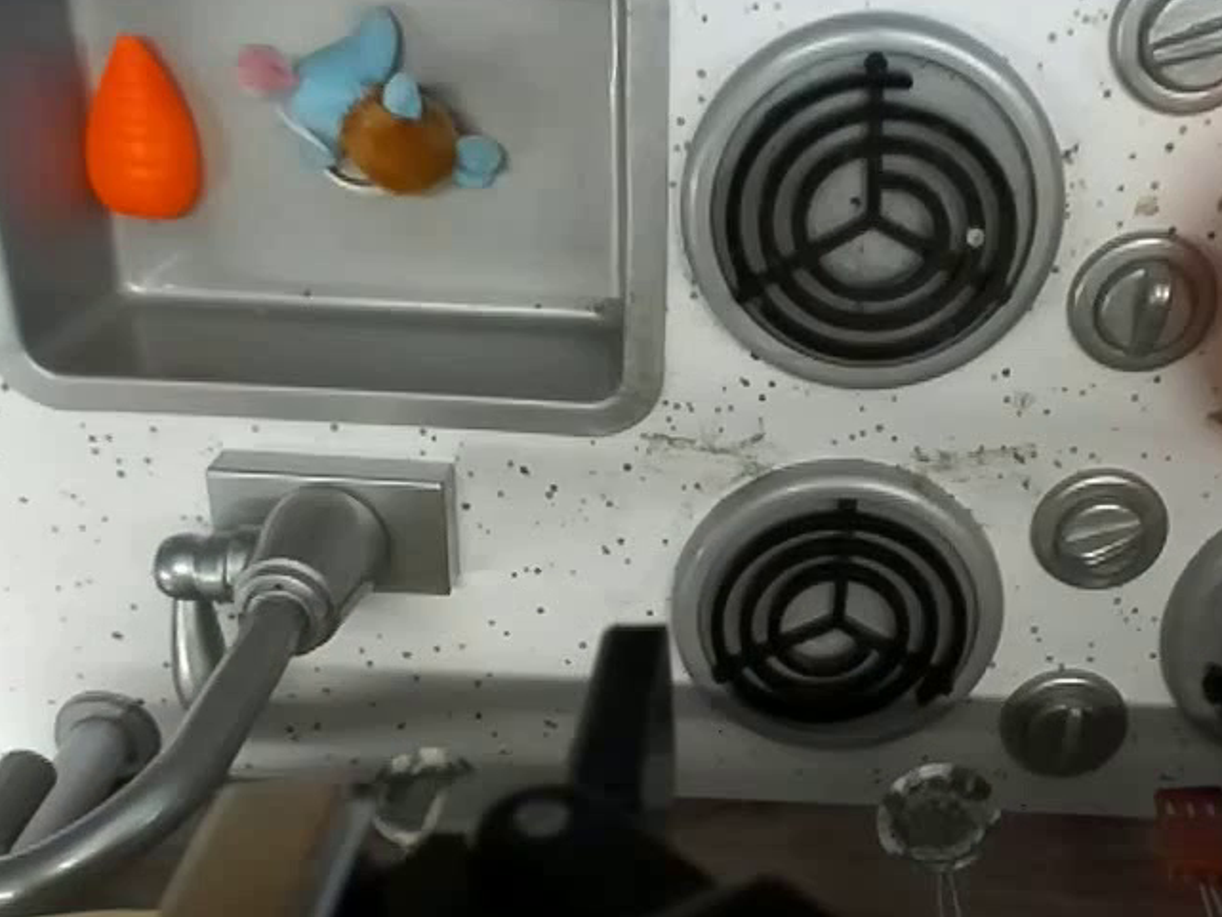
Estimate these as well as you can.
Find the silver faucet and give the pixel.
x=304, y=586

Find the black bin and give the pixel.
not in view

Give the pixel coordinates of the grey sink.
x=647, y=168

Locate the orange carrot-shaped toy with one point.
x=143, y=138

